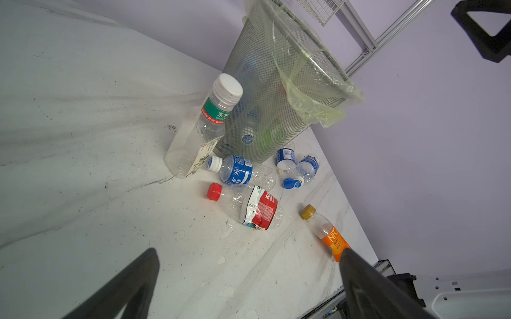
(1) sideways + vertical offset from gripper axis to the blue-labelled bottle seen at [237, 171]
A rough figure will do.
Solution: left: 25 millimetres, down: 104 millimetres
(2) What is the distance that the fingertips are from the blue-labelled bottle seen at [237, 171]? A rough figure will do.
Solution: approximately 282 millimetres
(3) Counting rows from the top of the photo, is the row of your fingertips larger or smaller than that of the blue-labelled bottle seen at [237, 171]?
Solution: larger
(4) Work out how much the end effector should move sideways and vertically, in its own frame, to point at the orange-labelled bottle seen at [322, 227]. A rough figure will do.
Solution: right: 192 millimetres, down: 279 millimetres
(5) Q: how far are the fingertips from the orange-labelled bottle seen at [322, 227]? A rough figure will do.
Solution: approximately 439 millimetres
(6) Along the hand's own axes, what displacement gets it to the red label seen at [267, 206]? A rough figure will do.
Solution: right: 37 millimetres, down: 167 millimetres, forward: 230 millimetres
